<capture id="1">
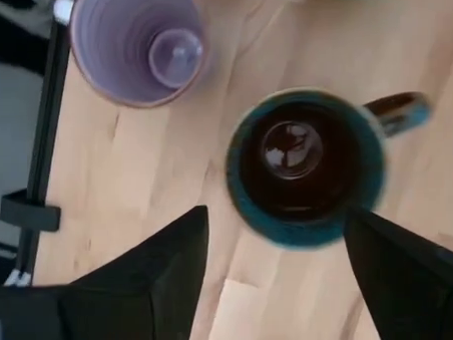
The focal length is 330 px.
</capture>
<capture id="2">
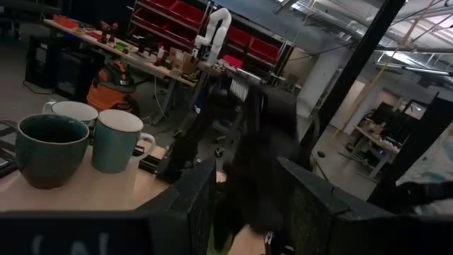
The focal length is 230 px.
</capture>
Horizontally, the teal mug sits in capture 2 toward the left.
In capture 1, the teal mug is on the right.
